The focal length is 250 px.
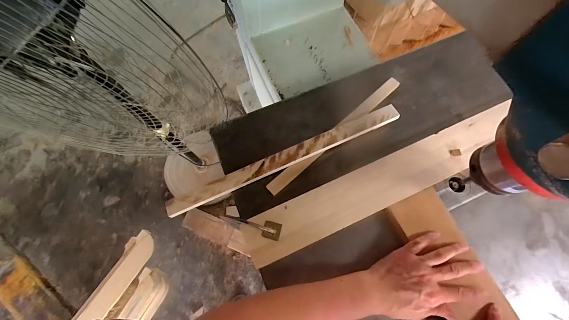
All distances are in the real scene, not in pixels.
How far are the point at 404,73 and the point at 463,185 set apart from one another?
10.10 inches

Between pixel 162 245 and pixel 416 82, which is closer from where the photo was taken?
pixel 416 82

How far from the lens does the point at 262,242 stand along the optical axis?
0.420 meters

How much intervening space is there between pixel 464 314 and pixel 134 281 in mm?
1199

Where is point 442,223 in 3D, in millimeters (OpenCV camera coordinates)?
(261, 106, 414)

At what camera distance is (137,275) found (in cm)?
108.7

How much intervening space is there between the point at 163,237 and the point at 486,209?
1400 millimetres

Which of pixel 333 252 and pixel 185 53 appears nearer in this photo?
pixel 333 252

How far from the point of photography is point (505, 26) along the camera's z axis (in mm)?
223

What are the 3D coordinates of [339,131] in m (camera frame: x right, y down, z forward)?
(0.107, -0.056, 0.487)

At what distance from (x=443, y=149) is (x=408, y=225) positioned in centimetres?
16.2

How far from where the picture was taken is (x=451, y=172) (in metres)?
0.460

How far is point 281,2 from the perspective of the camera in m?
0.844

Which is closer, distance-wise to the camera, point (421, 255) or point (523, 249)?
point (421, 255)

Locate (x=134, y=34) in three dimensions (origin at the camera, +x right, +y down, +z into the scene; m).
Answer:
(-0.892, -0.744, 1.487)

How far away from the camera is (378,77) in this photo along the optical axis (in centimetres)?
53.5

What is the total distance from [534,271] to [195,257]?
1325mm

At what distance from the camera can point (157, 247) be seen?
1350 mm

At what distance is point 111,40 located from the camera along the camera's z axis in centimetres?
138.2

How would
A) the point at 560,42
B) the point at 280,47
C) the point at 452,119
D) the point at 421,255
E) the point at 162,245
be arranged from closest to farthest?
the point at 560,42, the point at 421,255, the point at 452,119, the point at 280,47, the point at 162,245

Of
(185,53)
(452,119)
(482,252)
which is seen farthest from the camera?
(185,53)

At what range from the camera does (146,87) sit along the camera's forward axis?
165.8 cm

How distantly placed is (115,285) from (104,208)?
559mm
